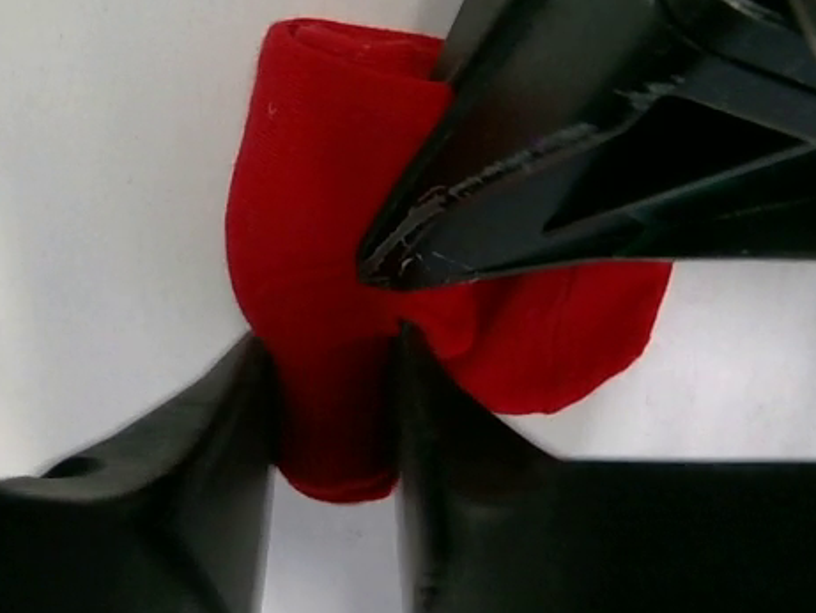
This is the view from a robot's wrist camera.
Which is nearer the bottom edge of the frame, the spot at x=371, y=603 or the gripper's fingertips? The spot at x=371, y=603 is nearer the bottom of the frame than the gripper's fingertips.
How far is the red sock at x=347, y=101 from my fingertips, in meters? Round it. About 0.06 meters straight-line.
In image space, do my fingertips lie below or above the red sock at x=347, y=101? In the picture, the fingertips are below the red sock at x=347, y=101.
